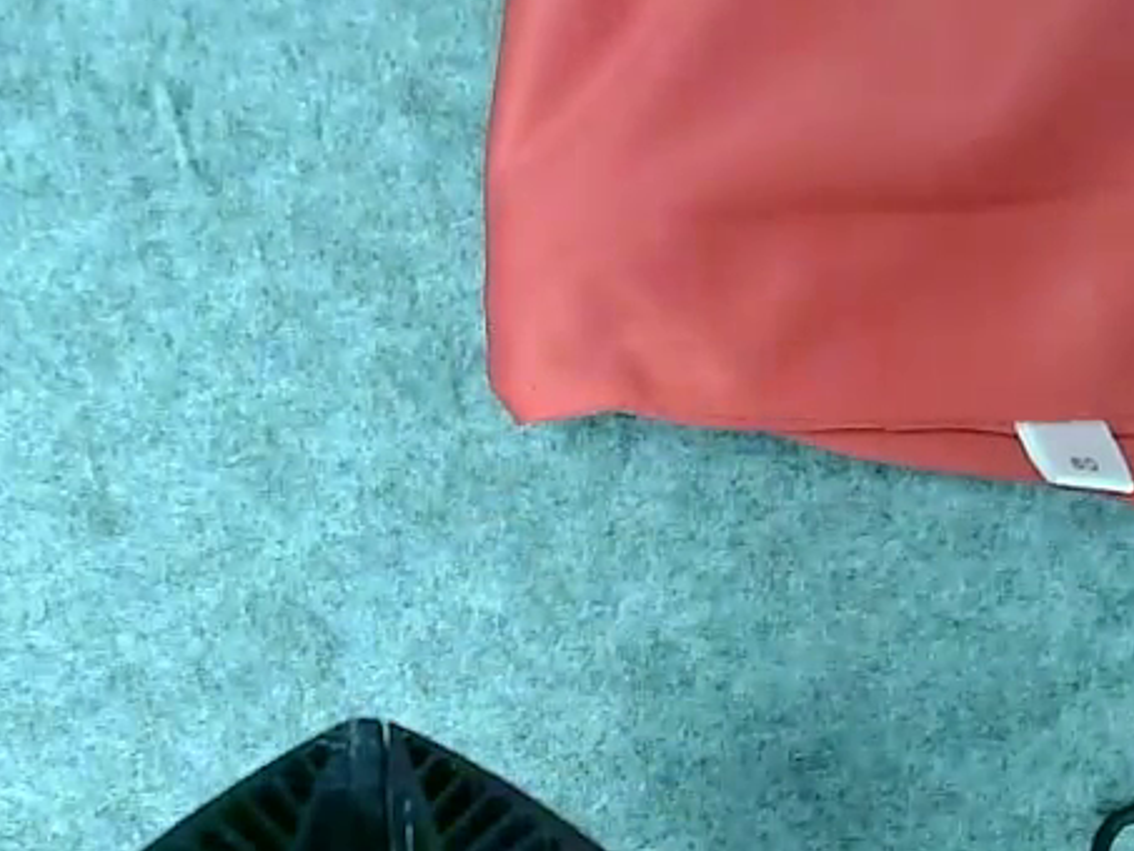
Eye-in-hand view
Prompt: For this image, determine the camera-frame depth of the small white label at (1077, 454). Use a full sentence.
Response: The range from the camera to the small white label at (1077, 454) is 8.4 in.

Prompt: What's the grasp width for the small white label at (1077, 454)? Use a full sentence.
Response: To grasp the small white label at (1077, 454), the gripper must open about 0.7 in.

